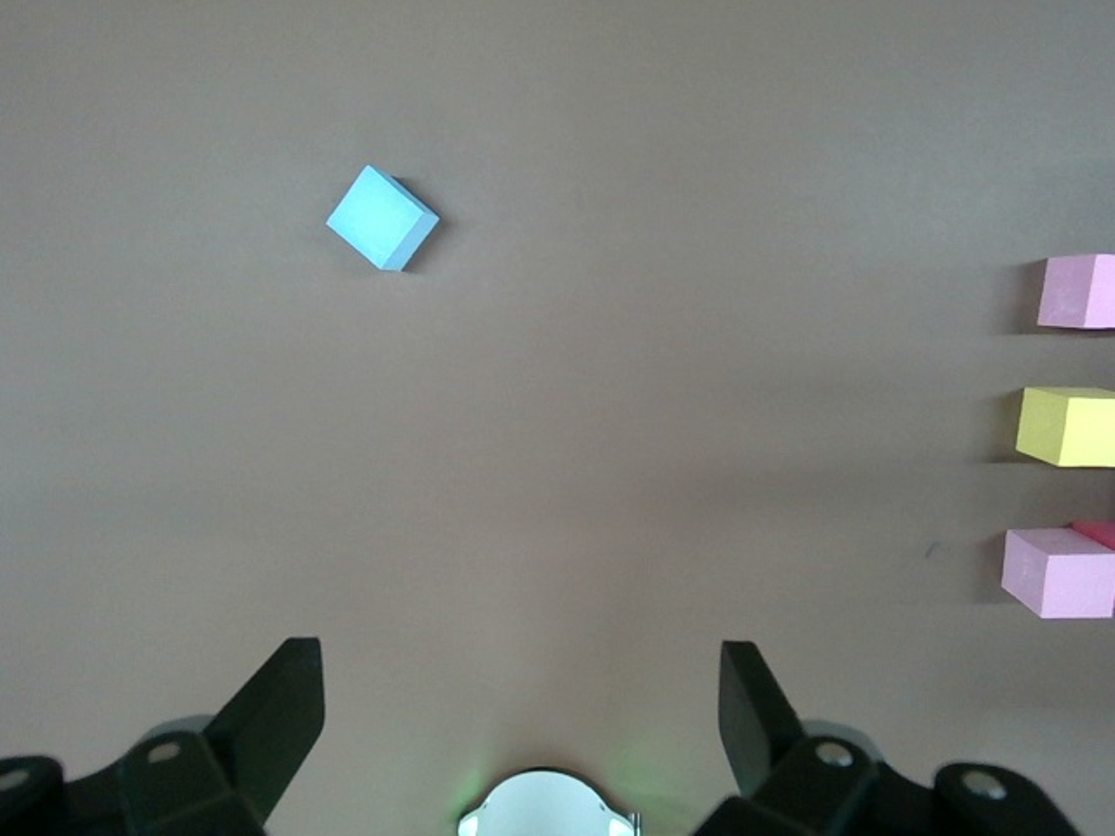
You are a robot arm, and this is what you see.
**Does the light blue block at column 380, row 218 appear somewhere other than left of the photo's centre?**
no

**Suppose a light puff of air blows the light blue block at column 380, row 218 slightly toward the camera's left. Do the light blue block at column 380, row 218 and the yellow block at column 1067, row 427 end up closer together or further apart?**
further apart

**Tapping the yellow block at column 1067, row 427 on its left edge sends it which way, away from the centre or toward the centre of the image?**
away from the centre

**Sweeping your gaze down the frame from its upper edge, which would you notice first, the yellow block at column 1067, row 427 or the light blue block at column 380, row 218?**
the light blue block

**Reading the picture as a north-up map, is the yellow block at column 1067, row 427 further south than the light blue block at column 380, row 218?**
yes

